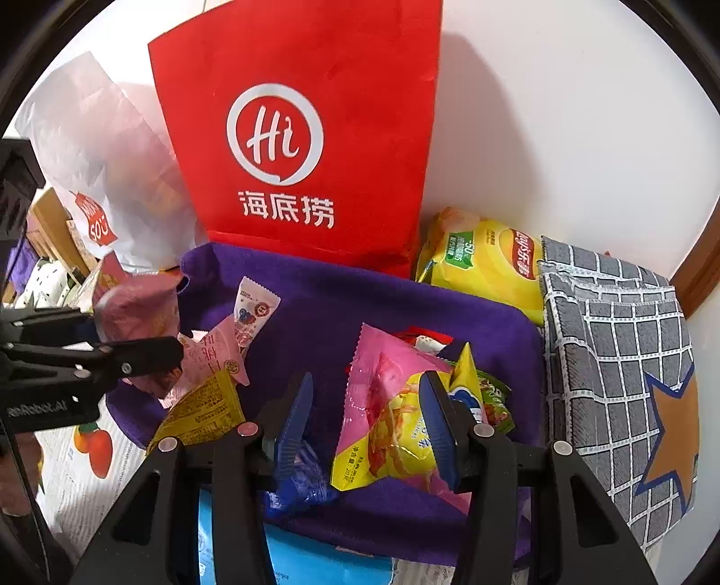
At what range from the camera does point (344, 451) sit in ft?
0.474

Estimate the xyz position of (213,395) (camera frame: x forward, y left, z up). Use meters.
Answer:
(0.154, 0.098, -0.058)

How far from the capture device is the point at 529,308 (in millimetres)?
231

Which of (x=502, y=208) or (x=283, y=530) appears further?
(x=502, y=208)

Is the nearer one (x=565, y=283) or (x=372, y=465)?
(x=372, y=465)

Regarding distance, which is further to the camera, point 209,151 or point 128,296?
point 209,151

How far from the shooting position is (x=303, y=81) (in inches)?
4.94

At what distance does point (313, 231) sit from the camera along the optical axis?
0.743 ft

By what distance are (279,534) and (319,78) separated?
0.260 meters

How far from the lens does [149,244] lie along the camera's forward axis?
247mm

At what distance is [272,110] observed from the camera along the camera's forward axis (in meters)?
0.146

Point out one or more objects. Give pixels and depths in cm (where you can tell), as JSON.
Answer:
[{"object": "yellow chip bag", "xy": [486, 261], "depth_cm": 24.2}, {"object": "grey checked pouch", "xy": [616, 359]}, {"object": "purple cloth", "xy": [315, 315], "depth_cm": 25.0}]

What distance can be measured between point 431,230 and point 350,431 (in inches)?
8.46

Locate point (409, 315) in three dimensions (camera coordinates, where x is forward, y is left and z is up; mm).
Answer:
(244, -39, -8)

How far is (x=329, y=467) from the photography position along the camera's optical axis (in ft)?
0.520

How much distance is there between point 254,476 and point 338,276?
199 mm

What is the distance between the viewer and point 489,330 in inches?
8.71

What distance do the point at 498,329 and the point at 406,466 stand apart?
0.510 ft
